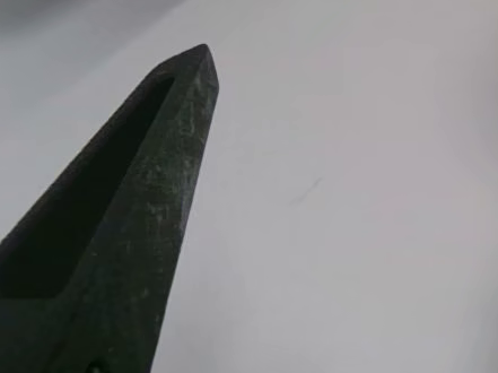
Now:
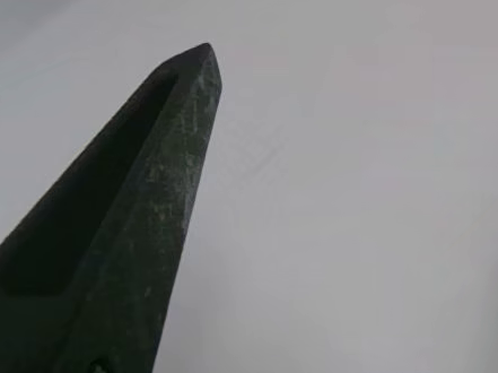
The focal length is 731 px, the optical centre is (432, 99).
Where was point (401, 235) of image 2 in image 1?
[437, 259]
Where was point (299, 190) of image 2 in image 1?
[342, 216]
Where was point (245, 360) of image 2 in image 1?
out of view
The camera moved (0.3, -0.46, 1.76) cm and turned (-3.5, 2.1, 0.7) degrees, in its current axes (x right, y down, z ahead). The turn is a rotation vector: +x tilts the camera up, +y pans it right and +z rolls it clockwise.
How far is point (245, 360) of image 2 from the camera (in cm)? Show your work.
Match in image 1: out of view, so can't triangulate
Depth by eye ≈ 23.2 cm
